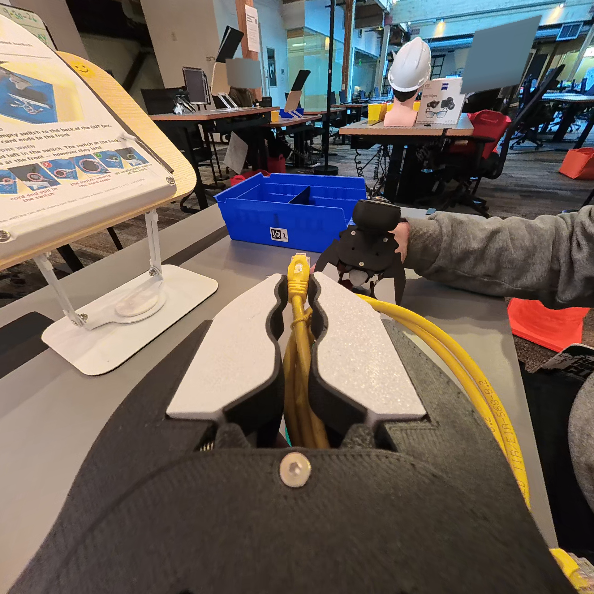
Please determine whether point (x=556, y=18) is closer to the camera than point (x=134, y=333). -> No
Point (x=443, y=103) is further than point (x=95, y=116) by how much (centimetres)? -> Around 120 cm
how much further is point (x=559, y=40) than point (x=305, y=138) from the cam
Answer in centimetres. -> Around 78 cm
Quick one: depth of point (x=187, y=404) (centimetres)? -> Around 6 cm
Find the distance between point (x=443, y=103) and point (x=305, y=138). Answer in centimetres. -> Around 299 cm
